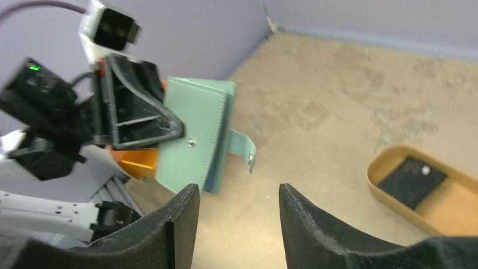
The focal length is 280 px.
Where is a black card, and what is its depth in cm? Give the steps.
Location: (412, 181)
Edge pixels: (394, 198), (428, 165)
Size in the image = sqrt((428 - 394)^2 + (198 - 165)^2) = 47 px
Actual size ≈ 8.1 cm
Distance from the camera = focal length * actual size / size in the image = 280 * 8.1 / 47 = 48.3 cm
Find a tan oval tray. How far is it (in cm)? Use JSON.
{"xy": [463, 210], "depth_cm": 42.7}
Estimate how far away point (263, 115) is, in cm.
74.2
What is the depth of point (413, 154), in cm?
48.4
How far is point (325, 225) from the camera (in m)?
0.090
